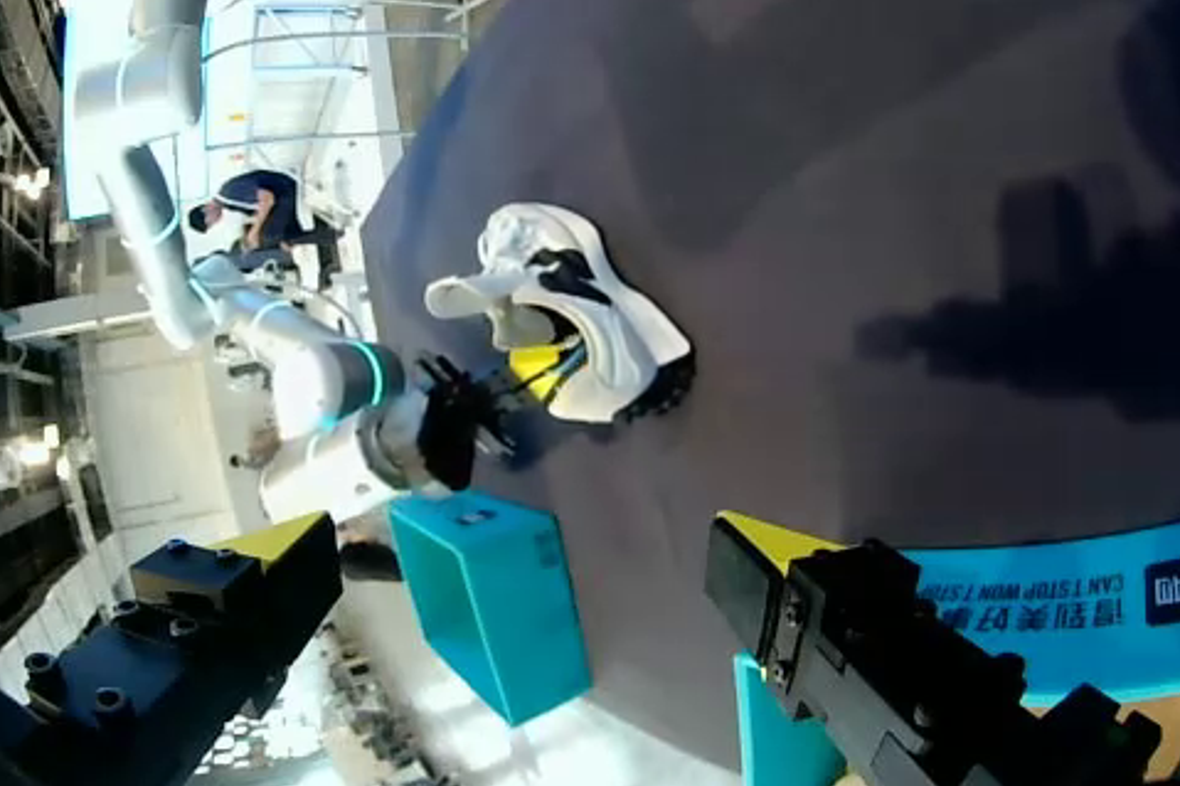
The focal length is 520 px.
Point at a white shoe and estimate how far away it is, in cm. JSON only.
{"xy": [555, 296], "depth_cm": 44.2}
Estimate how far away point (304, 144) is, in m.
4.219
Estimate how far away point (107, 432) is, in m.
4.976
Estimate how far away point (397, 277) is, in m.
1.061
